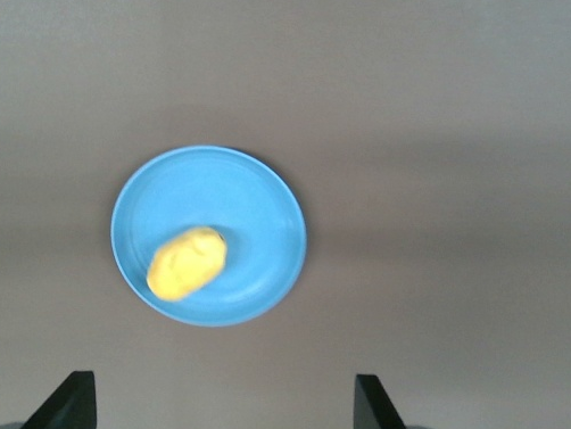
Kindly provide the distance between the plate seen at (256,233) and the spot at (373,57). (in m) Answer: Around 0.208 m.
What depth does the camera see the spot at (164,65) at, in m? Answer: Around 0.412 m.
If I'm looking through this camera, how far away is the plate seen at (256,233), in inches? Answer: Around 18.4 in.
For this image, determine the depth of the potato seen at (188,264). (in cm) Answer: Around 42.0 cm.
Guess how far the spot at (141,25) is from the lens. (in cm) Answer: Around 40.0 cm.
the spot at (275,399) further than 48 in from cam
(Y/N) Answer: N.
